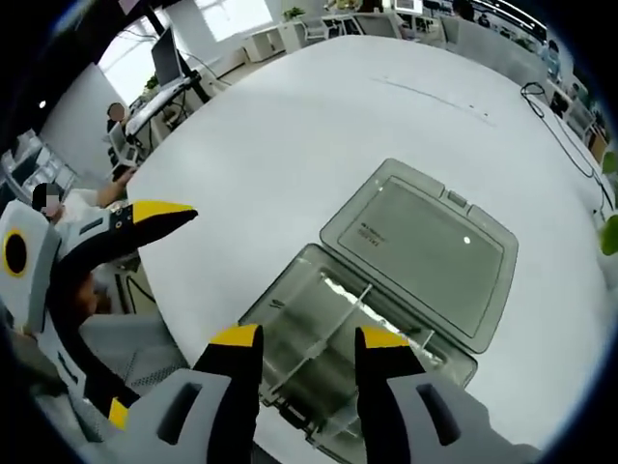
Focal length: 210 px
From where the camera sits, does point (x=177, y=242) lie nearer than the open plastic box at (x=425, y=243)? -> Nope.
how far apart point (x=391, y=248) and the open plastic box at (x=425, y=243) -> Looks like 1.2 in.
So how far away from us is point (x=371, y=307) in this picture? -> I'd estimate 6.3 in.
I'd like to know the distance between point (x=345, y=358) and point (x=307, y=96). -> ~17.0 in
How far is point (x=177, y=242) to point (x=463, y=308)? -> Around 13.5 in.
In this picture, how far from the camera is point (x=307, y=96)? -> 13.4 in, roughly.
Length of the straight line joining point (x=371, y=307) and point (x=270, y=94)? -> Somewhere around 18.7 in.
